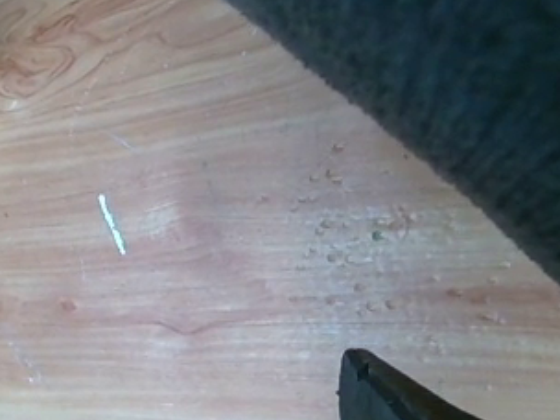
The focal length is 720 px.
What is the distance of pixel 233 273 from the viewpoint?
0.267 meters

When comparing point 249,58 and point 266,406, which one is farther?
point 266,406

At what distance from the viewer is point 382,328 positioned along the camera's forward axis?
0.809ft

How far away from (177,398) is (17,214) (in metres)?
0.107

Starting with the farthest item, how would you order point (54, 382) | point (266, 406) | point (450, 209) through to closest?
point (54, 382), point (266, 406), point (450, 209)

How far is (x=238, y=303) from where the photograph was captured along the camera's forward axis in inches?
10.55

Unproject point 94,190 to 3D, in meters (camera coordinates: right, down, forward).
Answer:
(-0.075, -0.008, 0.286)

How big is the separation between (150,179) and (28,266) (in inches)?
3.16

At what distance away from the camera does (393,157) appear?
0.235 metres

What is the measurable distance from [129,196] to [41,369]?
103 millimetres

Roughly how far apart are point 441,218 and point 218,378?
0.108 metres

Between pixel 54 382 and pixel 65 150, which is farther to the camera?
pixel 54 382

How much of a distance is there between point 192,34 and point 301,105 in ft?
0.157

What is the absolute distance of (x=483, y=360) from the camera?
23.5 cm

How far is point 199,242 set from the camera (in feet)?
0.885

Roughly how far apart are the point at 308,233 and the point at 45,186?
0.119 m

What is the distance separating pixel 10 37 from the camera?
0.947 feet

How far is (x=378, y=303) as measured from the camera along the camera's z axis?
246mm

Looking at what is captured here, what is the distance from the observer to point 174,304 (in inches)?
11.03

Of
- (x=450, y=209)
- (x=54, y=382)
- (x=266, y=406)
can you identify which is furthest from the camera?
(x=54, y=382)

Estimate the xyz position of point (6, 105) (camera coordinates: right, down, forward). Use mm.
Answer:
(-116, -45, 297)

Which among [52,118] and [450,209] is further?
[52,118]

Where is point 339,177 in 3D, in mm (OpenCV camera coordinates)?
(19, -10, 243)
